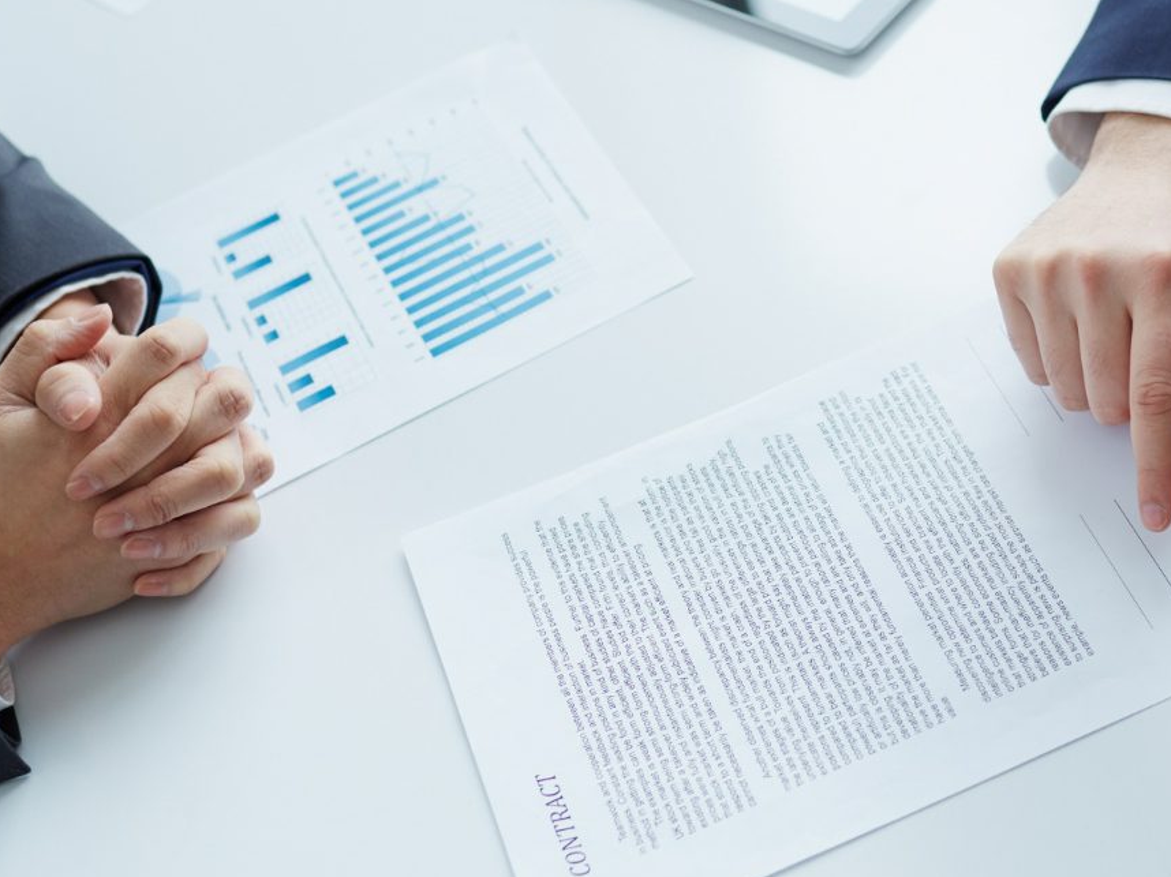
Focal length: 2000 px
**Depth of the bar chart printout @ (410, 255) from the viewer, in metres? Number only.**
0.864

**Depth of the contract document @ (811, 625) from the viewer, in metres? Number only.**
0.716

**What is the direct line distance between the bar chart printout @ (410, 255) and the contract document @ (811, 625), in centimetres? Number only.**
27.0

